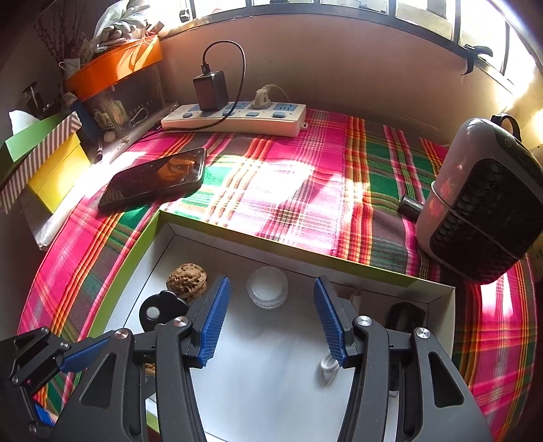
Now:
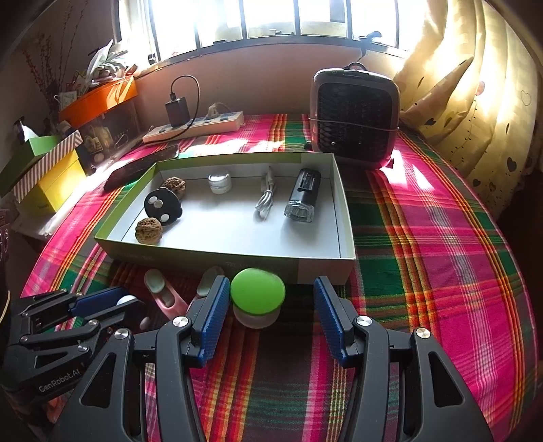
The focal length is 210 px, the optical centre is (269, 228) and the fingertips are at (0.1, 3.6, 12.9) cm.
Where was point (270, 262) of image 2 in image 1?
out of view
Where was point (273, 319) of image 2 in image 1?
out of view
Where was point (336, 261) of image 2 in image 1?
out of view
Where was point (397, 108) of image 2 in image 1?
[537, 228]
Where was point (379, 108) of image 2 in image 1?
[522, 221]
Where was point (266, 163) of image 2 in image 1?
[348, 274]
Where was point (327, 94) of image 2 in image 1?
[479, 176]
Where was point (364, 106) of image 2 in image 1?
[512, 213]
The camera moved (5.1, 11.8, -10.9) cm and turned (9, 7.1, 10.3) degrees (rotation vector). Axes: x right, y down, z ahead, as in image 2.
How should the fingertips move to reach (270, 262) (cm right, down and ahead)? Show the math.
Match in image 1: out of view, so can't triangulate
Estimated depth ≈ 13.6 cm
Right of the camera = (x - centre x) * depth / focal length = (270 - 269) * 13.6 / 210 = 0.1 cm
Down from the camera = (y - centre y) * depth / focal length = (262 - 228) * 13.6 / 210 = 2.2 cm
From the fingertips = (right, down, depth) - fingertips = (0.1, 2.2, 13.6) - (0.1, 3.6, 12.9) = (0.0, -1.4, 0.7) cm
Between the fingers? maybe
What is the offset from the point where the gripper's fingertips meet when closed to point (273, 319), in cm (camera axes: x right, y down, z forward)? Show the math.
Match in image 1: out of view, so can't triangulate
Estimated depth ≈ 12.2 cm
Right of the camera ≈ 0.2 cm
Down from the camera ≈ 5.7 cm
From the fingertips = (right, down, depth) - fingertips = (0.2, 5.7, 12.2) - (0.1, 3.6, 12.9) = (0.1, 2.1, -0.7) cm
Between the fingers? maybe
